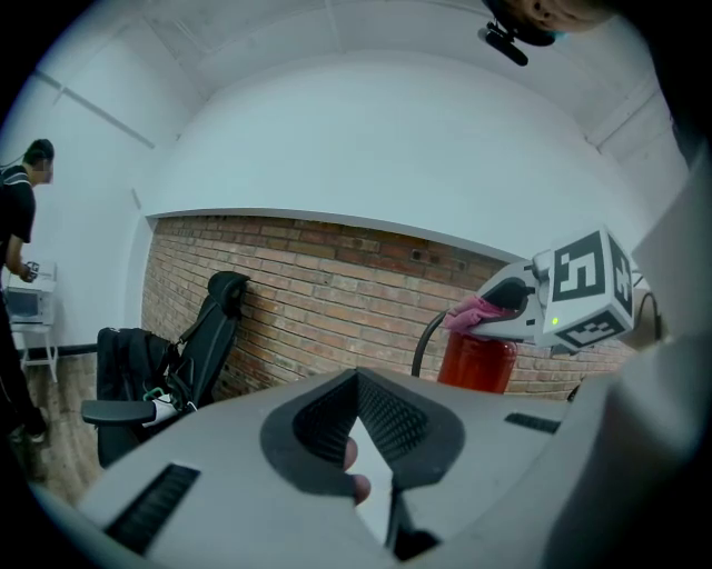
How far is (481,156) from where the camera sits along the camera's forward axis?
1.573ft

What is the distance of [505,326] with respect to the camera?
0.513 feet

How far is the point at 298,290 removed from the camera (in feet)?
2.356

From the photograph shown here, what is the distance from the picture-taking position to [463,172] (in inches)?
19.39

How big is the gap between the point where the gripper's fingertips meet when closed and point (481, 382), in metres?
0.234

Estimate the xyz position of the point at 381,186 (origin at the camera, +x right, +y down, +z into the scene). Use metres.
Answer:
(0.088, -0.353, 0.540)

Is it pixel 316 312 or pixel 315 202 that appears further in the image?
pixel 316 312

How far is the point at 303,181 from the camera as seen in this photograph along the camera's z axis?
0.590 metres

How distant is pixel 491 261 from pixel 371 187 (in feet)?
1.920

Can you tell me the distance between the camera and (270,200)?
61.0 centimetres

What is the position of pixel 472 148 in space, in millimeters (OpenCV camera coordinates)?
(469, -558, 486)

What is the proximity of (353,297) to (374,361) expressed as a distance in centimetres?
27.8

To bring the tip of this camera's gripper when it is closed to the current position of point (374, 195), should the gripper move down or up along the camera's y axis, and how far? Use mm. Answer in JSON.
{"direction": "up", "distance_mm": 370}

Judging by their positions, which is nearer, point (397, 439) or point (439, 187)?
point (397, 439)

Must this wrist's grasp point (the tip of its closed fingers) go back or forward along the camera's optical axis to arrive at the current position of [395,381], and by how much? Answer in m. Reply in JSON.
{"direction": "back", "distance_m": 0.024}

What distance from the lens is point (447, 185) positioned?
50.3 centimetres

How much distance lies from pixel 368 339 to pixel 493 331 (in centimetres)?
52.7

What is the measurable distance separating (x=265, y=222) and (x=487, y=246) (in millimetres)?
980

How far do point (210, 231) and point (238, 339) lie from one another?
0.701 m

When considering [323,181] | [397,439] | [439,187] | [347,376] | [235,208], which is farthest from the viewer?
[235,208]

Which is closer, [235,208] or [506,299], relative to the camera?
[506,299]

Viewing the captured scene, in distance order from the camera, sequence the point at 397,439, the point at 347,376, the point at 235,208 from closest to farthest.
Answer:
the point at 397,439, the point at 347,376, the point at 235,208

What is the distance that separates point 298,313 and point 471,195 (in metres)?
0.826

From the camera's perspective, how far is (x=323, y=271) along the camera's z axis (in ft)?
2.326

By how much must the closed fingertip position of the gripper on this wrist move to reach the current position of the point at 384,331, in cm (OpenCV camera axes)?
(10.4, 13.0, 54.2)

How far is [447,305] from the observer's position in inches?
24.61

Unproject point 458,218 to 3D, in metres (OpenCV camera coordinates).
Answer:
(0.347, -0.229, 0.496)
